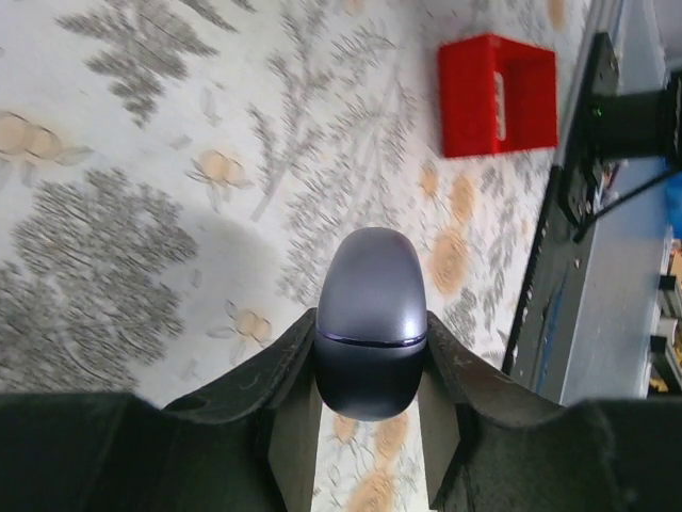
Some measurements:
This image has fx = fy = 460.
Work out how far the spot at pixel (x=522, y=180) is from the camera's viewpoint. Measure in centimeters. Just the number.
34.9
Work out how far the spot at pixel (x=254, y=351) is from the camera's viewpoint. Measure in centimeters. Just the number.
18.7
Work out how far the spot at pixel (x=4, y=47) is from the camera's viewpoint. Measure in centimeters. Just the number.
12.7
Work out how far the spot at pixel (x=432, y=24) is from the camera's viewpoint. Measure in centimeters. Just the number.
25.6
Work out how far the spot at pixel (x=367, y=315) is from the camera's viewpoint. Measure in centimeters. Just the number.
10.2
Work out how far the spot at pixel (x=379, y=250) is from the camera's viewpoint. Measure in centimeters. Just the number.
11.3
